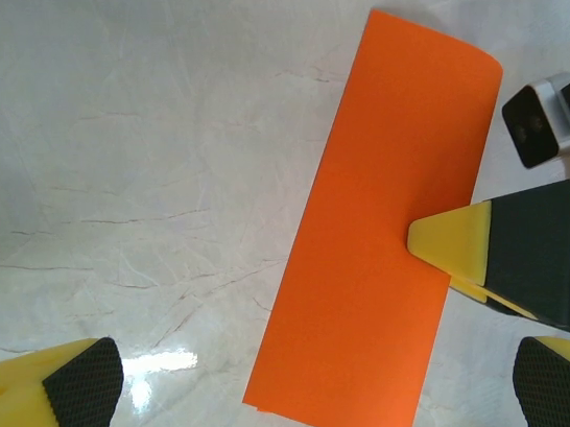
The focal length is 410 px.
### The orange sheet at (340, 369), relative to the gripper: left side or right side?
Right

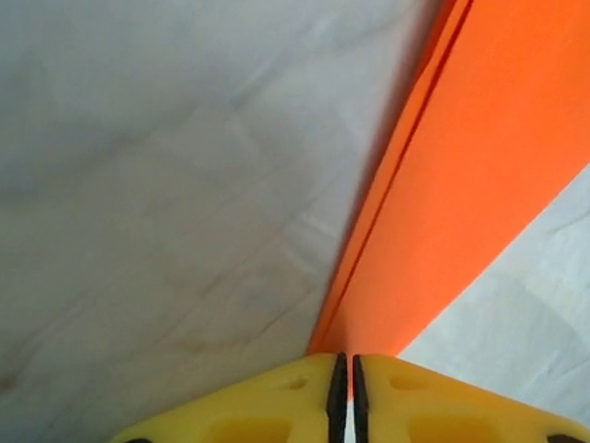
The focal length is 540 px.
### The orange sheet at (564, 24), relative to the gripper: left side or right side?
Right

